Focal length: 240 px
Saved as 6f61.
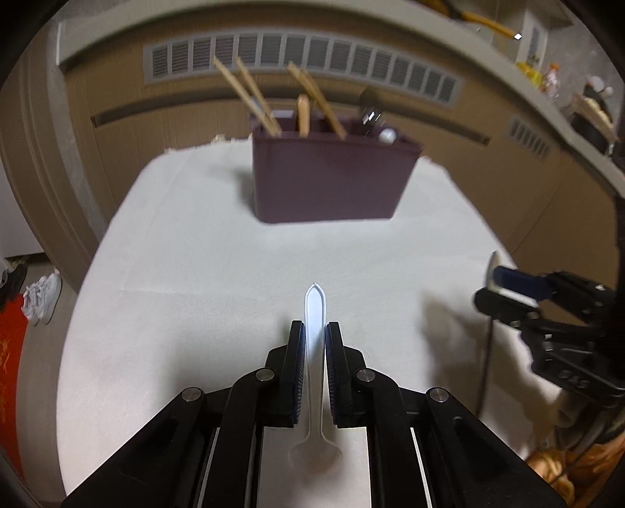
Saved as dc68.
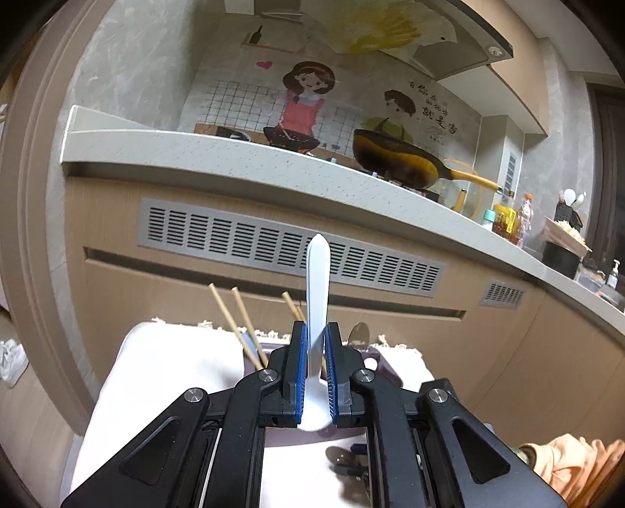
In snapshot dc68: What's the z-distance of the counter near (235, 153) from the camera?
The z-distance from the camera to the counter near (235, 153) is 29.0 centimetres.
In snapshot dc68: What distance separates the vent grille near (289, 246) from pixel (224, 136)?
The 3D distance between the vent grille near (289, 246) and pixel (224, 136) comes to 33.2 centimetres.
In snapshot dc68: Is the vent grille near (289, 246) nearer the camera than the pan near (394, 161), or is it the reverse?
Of the vent grille near (289, 246) and the pan near (394, 161), the lower depth value goes to the vent grille.
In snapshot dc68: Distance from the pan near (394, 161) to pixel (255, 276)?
As the crow flies, pixel (255, 276) to the pan near (394, 161) is 46.4 centimetres.
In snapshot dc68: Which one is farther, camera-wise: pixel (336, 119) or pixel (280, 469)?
Measured from the camera, the farther of pixel (336, 119) and pixel (280, 469) is pixel (336, 119).
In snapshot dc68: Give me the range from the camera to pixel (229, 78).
The range from the camera to pixel (229, 78) is 67.7 centimetres.
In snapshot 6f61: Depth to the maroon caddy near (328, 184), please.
The camera sees the maroon caddy near (328, 184) at a depth of 23.6 centimetres.
